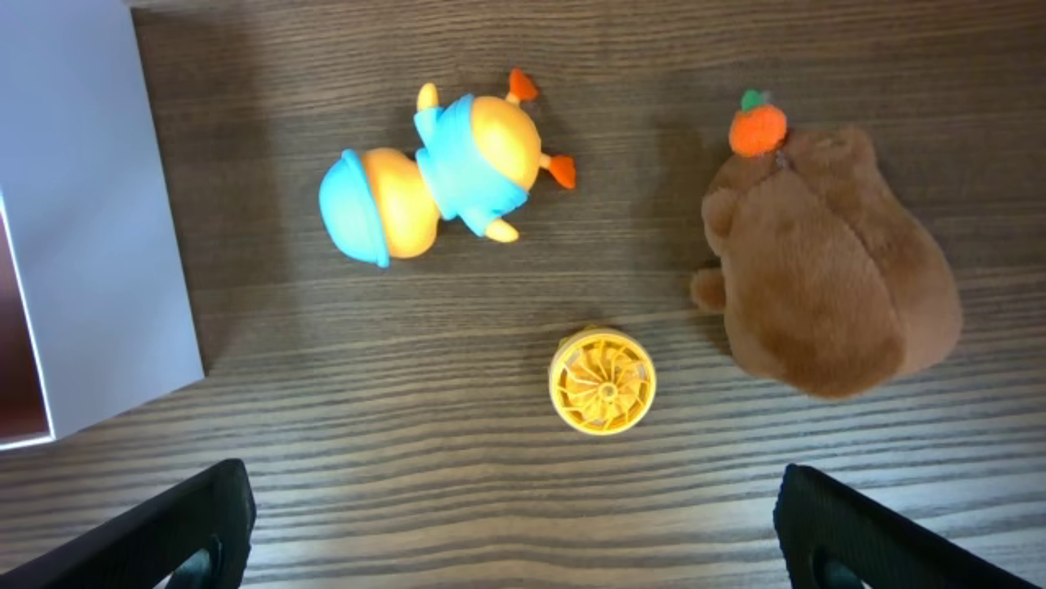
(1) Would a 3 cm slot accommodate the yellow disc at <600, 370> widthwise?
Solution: no
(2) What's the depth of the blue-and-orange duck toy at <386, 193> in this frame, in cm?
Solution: That's 22.6 cm.
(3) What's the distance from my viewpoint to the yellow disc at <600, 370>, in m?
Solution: It's about 0.251 m away.
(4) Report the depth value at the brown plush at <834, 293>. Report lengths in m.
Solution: 0.189 m or so.
